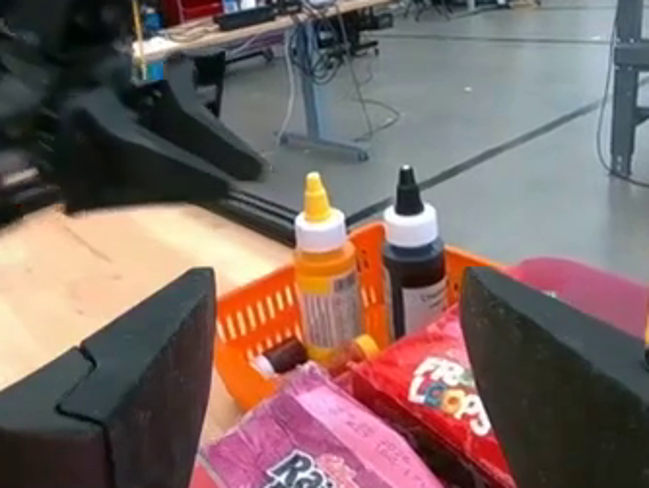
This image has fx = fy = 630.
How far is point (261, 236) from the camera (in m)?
0.562
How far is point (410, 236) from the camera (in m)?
0.325
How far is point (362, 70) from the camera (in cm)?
492.7
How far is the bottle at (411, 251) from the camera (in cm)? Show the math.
Physical size ≈ 3.1 cm
Endpoints: (383, 253), (443, 250)
Size in pixels = √((443 − 383)² + (253 − 250)²) = 60 px
Depth = focal length × physical size / size in pixels = 630 × 3.1 / 60 = 32.5 cm
